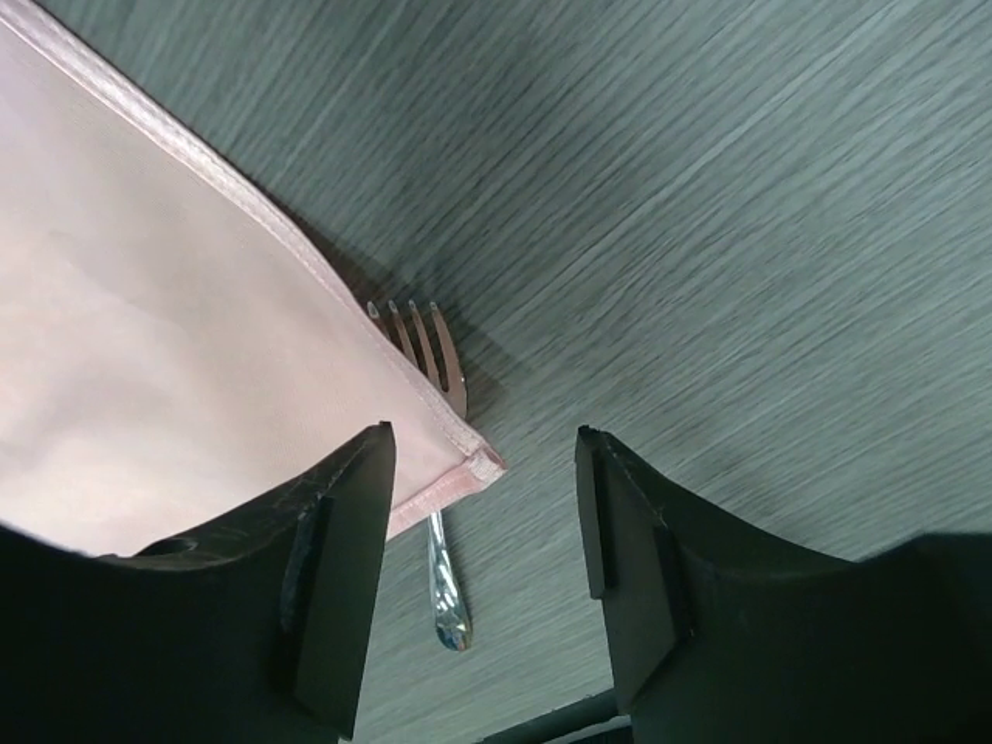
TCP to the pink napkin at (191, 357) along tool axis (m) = 0.04
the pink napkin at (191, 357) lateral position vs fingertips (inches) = left 4
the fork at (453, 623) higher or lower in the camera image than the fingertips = lower
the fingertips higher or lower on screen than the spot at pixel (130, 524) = higher
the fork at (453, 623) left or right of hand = left
